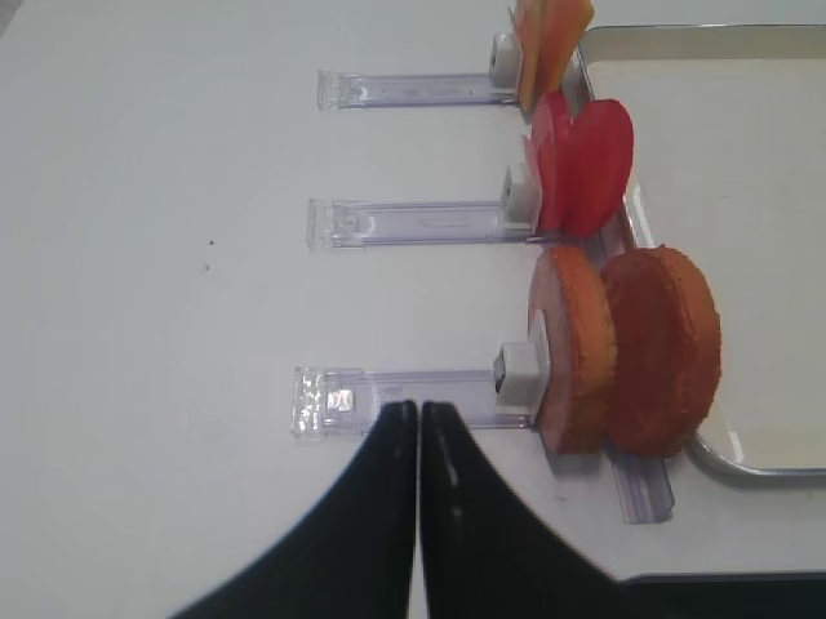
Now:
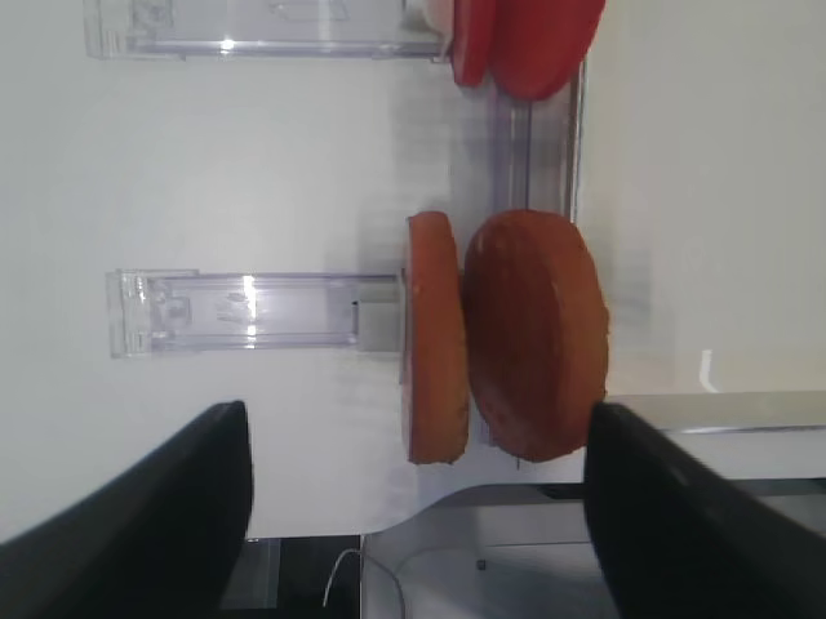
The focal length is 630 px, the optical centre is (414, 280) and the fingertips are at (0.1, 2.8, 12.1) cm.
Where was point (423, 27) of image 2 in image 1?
[518, 220]
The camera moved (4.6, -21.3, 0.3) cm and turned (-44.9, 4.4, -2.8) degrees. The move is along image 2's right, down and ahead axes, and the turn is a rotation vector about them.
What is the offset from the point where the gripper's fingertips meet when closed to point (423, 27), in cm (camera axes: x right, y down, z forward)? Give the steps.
Match in image 1: (518, 220)
Lens distortion: small
With the camera's turn undone = (518, 220) rotated by (44.9, -4.4, 2.8) degrees = (530, -464)
Parallax in y = -464 − 27 = -491 px
Pixels from centre = -464 − 280 = -744 px
Depth = (focal length × move down − pixels from centre × move ahead) ÷ parallax = (630 × (-21.3) − (-744) × 0.3) ÷ (-491) = (-13419 − (-223.2)) ÷ (-491) = -13195.8 ÷ (-491) = 26.9 cm
Right of the camera = (x − centre x) × depth ÷ focal length = (423 − 414) × 26.9 ÷ 630 = 0.4 cm
Down from the camera = (y − centre y) × depth ÷ focal length = (27 − 280) × 26.9 ÷ 630 = -10.8 cm
Offset = (right, down, depth) − fingertips = (0.4, -10.8, 26.9) − (0.1, 2.8, 12.1) = (0.3, -13.6, 14.8) cm
Between the fingers? no
